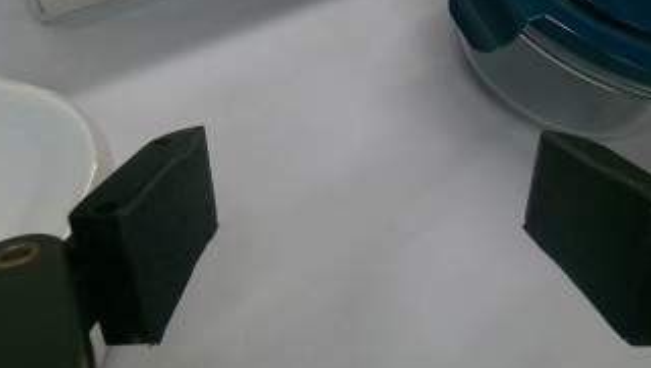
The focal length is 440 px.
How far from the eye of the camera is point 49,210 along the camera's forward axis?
178 mm

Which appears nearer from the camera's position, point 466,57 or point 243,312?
point 243,312

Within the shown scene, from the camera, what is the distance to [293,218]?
0.184 metres

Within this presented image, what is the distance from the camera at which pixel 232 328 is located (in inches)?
6.45

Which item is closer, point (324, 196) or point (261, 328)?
point (261, 328)

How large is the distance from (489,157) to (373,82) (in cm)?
6.7

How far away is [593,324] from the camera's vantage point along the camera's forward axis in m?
0.175

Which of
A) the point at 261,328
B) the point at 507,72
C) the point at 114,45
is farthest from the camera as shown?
the point at 114,45

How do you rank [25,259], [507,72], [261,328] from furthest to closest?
[507,72] → [261,328] → [25,259]

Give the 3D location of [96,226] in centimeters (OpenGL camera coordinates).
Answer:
(-3.7, -0.7, -7.2)

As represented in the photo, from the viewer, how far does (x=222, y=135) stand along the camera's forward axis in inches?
7.78

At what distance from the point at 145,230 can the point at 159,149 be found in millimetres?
22

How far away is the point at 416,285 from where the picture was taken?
17.6 centimetres

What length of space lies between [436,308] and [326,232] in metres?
0.052

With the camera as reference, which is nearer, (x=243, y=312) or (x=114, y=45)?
(x=243, y=312)

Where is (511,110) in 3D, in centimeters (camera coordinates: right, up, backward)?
(9.4, 3.7, -21.8)

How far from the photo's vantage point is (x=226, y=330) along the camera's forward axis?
163 millimetres

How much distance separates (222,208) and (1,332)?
127 mm

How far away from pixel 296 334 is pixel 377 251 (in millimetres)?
45

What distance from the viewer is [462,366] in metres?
0.164

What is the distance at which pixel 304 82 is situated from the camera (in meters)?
0.214

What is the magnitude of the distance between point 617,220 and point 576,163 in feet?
0.048

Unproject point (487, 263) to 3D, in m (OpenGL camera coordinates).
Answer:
(0.067, -0.033, -0.182)
